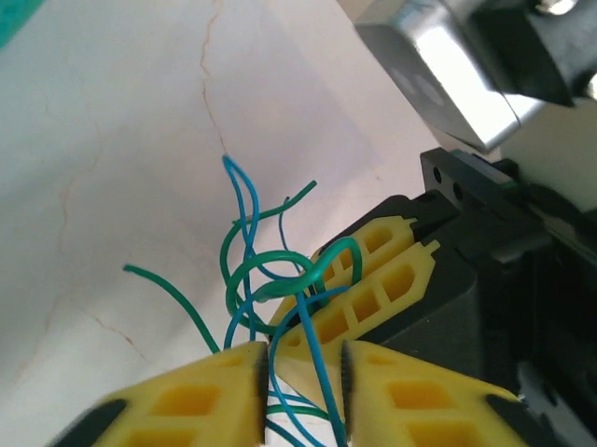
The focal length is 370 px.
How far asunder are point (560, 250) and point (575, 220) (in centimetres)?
1.0

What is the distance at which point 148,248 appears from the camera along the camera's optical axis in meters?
0.193

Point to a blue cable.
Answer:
[319,372]

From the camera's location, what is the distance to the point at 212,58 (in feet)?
0.891

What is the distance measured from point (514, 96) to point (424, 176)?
0.072 metres

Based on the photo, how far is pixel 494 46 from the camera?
0.227ft

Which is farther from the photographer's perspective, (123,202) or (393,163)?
(393,163)

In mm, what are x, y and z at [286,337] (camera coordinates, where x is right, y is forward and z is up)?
(-4, 115, -36)

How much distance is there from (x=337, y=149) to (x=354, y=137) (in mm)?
38

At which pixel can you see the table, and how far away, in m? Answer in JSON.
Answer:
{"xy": [112, 140], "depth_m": 0.199}

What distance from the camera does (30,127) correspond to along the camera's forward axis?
6.84 inches

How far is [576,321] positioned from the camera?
87 millimetres

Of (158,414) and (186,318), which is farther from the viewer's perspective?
(186,318)

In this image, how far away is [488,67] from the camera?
0.238ft

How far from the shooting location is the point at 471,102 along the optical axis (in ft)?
0.253

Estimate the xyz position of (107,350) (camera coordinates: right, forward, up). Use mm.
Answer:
(-87, 165, -58)

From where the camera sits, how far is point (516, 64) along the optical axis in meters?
0.069

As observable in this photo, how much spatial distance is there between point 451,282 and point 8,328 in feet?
0.541

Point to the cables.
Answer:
(270, 256)

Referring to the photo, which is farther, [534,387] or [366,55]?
[366,55]
